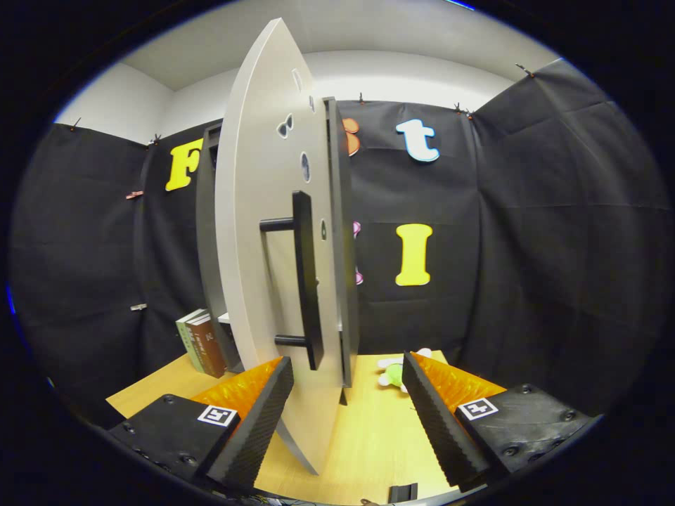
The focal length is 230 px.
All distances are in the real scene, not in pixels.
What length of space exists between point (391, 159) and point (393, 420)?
1092mm

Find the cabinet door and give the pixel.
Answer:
(256, 211)

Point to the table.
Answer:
(368, 436)

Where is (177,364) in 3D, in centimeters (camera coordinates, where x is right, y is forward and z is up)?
(-66.9, 66.9, -51.4)

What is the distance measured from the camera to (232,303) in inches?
4.93

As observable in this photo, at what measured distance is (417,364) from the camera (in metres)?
0.117

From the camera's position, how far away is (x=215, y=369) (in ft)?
2.065

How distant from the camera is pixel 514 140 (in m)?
0.655

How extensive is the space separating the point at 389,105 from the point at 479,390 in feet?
4.116

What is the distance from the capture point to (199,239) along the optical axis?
519 mm

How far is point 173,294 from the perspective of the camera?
36.28 inches

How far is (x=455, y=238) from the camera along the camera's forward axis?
3.077 feet

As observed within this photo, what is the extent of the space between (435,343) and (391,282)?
0.441 meters

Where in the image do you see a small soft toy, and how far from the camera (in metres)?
(394, 374), 0.522 metres

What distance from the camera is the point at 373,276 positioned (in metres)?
0.959

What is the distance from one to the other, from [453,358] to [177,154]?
1918 mm

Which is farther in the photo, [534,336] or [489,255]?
[489,255]

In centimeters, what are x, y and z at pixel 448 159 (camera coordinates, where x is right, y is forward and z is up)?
(51.8, 91.4, 51.5)

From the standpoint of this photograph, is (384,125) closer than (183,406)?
No

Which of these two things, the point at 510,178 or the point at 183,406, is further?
the point at 510,178
